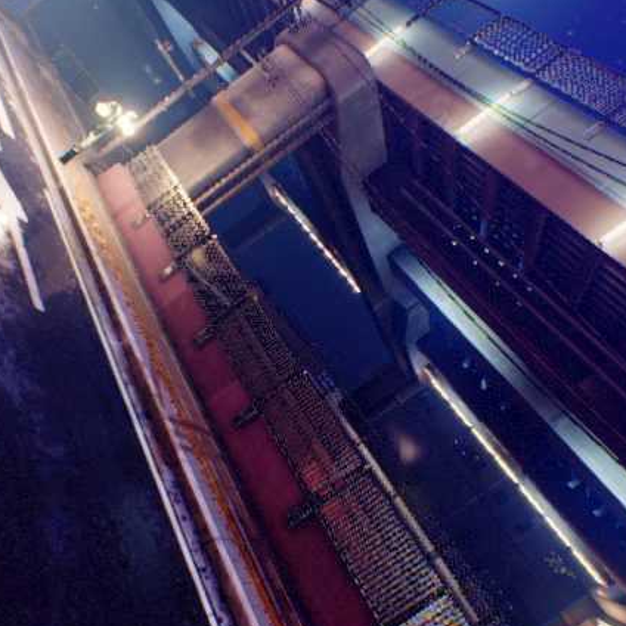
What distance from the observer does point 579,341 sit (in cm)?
1389

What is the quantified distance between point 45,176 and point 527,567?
48505 mm

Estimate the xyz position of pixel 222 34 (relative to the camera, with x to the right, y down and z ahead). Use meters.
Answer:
(-5.05, -15.10, 26.47)

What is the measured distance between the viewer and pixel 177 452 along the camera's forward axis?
7.55 m

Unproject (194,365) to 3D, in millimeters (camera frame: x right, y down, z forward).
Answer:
(-2781, 1236, 10761)

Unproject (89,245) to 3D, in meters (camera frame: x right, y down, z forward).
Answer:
(-5.06, -1.49, 10.47)

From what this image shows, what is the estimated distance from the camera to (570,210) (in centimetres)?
1198

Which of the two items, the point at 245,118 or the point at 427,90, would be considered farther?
the point at 245,118

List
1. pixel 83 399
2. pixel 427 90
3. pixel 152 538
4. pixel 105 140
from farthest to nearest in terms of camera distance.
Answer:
pixel 105 140 → pixel 427 90 → pixel 83 399 → pixel 152 538

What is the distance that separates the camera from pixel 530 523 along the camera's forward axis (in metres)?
45.6

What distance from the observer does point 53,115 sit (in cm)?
1607

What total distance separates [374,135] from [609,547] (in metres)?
24.0

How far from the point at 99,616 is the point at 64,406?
2.68m

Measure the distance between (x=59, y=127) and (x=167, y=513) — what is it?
14.4 meters

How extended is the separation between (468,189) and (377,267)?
8789mm

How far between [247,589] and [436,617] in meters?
2.97

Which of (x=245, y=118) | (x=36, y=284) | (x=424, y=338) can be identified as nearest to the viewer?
(x=36, y=284)

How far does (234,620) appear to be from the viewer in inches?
242

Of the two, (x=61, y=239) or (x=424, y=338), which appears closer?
(x=61, y=239)

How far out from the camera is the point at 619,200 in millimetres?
11709

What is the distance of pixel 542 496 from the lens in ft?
93.5

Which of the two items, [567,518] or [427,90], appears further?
[567,518]

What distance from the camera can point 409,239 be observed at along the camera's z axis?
18.6 metres
